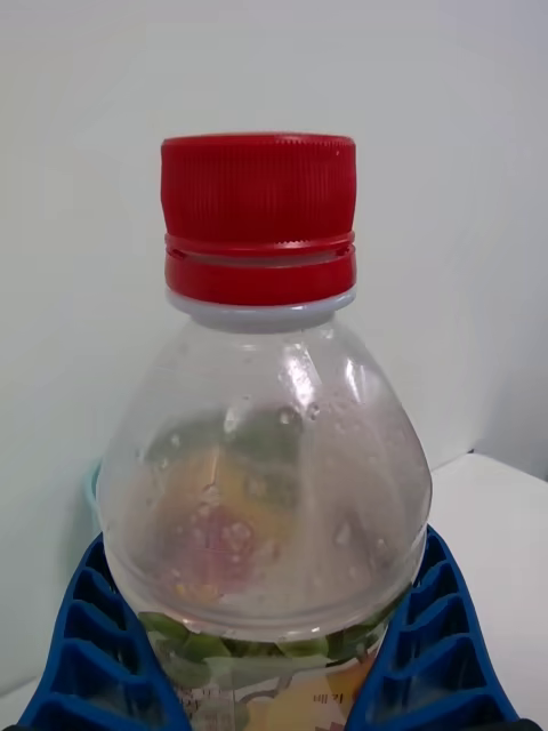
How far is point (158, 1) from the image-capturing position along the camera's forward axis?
1.057ft

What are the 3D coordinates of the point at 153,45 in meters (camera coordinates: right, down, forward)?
(-0.088, -0.239, 0.329)

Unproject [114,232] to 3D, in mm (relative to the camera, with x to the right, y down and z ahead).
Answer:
(-124, -107, 352)

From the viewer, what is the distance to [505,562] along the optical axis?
629mm

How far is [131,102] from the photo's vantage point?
13.02 inches

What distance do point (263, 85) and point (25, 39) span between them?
19.2 cm

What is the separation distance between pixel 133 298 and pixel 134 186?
8.9cm

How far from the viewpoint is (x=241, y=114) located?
39.2 cm

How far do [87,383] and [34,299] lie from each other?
80mm

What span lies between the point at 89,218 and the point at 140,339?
0.11 metres

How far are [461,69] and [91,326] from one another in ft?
1.81

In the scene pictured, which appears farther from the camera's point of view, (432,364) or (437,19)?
(432,364)

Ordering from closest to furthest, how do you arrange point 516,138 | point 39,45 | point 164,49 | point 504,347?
1. point 39,45
2. point 164,49
3. point 516,138
4. point 504,347

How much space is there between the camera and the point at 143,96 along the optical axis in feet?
1.10

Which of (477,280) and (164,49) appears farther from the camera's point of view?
(477,280)

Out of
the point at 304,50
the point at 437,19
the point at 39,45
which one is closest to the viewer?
the point at 39,45

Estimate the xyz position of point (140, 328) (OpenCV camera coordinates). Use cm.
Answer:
(-11.4, -3.4, 39.0)

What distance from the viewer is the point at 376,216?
0.55m

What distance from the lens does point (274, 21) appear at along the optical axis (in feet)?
1.26

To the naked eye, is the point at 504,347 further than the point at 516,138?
Yes

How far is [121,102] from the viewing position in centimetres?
32.6

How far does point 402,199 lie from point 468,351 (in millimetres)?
358

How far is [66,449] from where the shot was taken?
1.235ft
